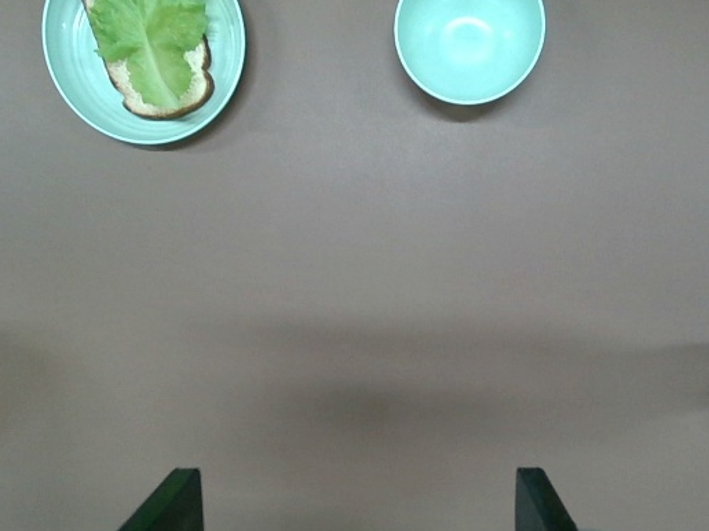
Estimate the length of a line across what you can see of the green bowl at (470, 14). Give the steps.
True span ≈ 13.6 cm
Edge pixels: (395, 26), (544, 26)
Span in the image = 544 − 395 = 149 px
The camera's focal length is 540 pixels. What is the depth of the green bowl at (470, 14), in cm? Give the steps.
Distance = focal length × true span ÷ span in the image = 540 × 13.6 ÷ 149 = 49.3 cm
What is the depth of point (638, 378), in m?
0.568
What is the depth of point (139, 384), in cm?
58.9
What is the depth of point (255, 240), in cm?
56.3
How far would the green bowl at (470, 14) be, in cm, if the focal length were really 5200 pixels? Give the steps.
Distance = focal length × true span ÷ span in the image = 5200 × 13.6 ÷ 149 = 474.6 cm
